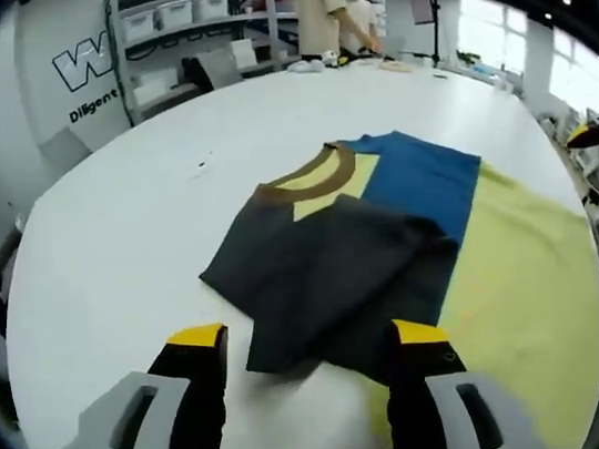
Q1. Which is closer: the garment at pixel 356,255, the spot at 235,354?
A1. The spot at 235,354.

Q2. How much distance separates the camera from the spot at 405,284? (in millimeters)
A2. 150 mm.

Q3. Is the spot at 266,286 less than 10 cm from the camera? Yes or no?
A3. No.

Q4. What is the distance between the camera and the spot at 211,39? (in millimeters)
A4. 1914 mm.

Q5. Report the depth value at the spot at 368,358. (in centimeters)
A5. 11.5 cm.

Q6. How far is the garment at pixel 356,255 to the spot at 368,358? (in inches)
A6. 3.1 in.

